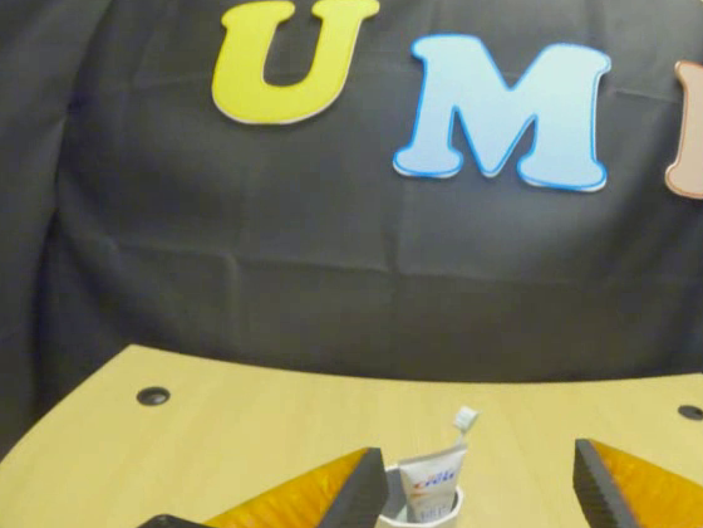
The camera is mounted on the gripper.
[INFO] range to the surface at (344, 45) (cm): 73.8
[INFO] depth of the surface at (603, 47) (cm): 62.8
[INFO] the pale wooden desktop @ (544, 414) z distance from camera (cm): 55.2
